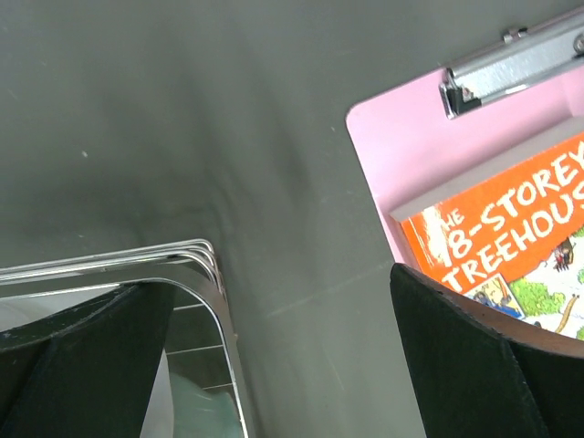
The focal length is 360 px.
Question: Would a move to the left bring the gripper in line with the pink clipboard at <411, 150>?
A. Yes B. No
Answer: B

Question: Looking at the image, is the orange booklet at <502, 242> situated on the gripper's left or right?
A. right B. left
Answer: A

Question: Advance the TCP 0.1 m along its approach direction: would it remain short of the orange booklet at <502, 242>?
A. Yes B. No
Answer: B

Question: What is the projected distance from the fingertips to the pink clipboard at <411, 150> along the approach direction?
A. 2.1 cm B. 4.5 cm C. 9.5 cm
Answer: C

